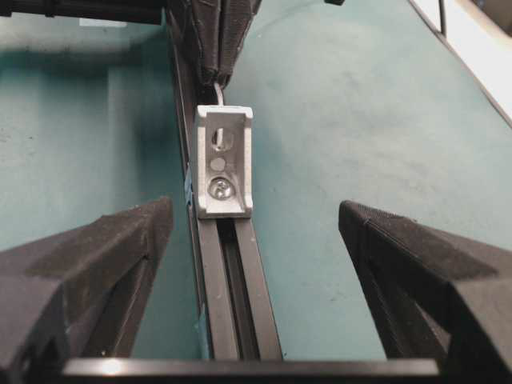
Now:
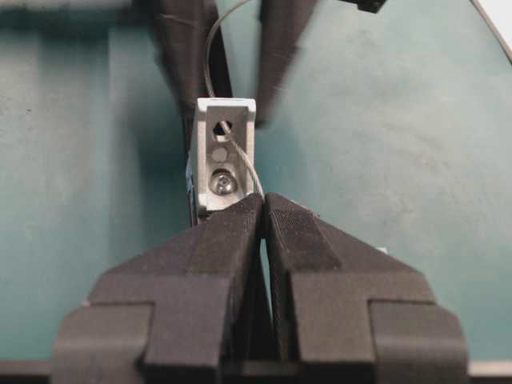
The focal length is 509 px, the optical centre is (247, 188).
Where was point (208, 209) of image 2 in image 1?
[208, 211]
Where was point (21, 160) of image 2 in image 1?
[21, 182]
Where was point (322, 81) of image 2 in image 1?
[312, 115]
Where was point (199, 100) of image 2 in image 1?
[199, 107]
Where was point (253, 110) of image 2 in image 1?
[250, 116]
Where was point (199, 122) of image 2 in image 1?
[199, 128]
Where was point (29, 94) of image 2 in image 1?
[31, 123]
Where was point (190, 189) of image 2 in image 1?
[189, 199]
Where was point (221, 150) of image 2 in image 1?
[219, 160]
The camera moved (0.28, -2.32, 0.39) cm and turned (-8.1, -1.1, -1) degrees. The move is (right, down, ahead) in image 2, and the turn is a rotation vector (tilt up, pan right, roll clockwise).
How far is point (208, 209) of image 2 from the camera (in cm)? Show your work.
In image 1: (208, 211)
Lens distortion: small
Corrected for the turn = (208, 211) rotated by (8.1, 1.1, 1) degrees = (218, 138)
Disparity in y = 138 - 209 = -71 px
Pixels from centre = 138 - 188 = -50 px
Depth = (focal length * move down - pixels from centre * move ahead) / disparity = (509 * (-2.32) - (-50) * 0.39) / (-71) = (-1180.88 - (-19.5)) / (-71) = -1161.38 / (-71) = 16.4 cm
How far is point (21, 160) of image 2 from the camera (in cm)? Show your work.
In image 1: (21, 182)
Lens distortion: small
Corrected for the turn = (21, 182) rotated by (8.1, 1.1, 1) degrees = (31, 106)
Disparity in y = 106 - 160 = -54 px
Pixels from centre = 106 - 188 = -82 px
Depth = (focal length * move down - pixels from centre * move ahead) / disparity = (509 * (-2.32) - (-82) * 0.39) / (-54) = (-1180.88 - (-31.98)) / (-54) = -1148.9 / (-54) = 21.3 cm
